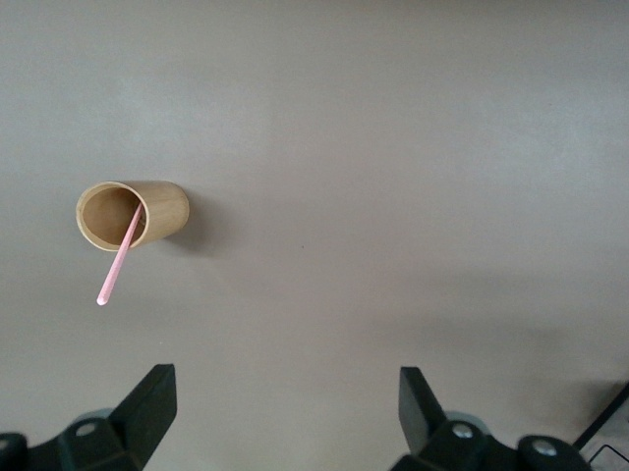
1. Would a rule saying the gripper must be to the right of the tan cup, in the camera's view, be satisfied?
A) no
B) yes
B) yes
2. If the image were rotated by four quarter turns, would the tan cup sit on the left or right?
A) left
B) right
A) left
